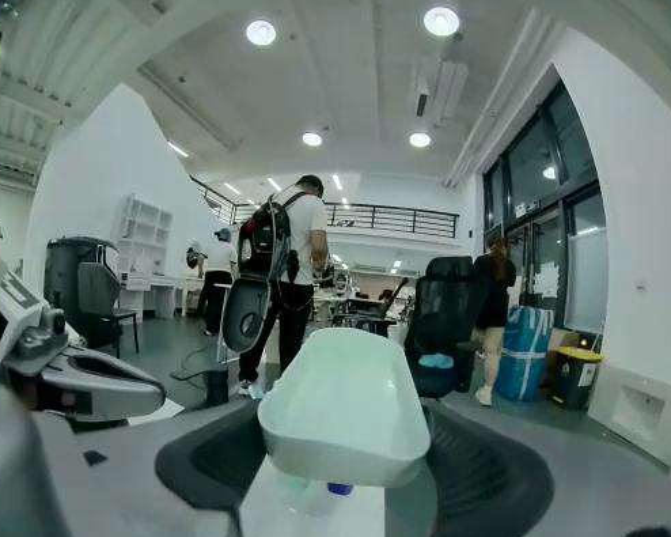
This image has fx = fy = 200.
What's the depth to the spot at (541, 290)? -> 2.24 metres
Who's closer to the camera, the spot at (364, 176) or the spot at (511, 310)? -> the spot at (511, 310)
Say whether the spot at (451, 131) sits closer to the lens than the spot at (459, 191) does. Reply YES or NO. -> YES
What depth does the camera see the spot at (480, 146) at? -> 3.79 metres
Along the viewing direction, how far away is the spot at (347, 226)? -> 5.77 metres
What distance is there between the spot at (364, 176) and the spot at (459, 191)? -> 2.78 metres
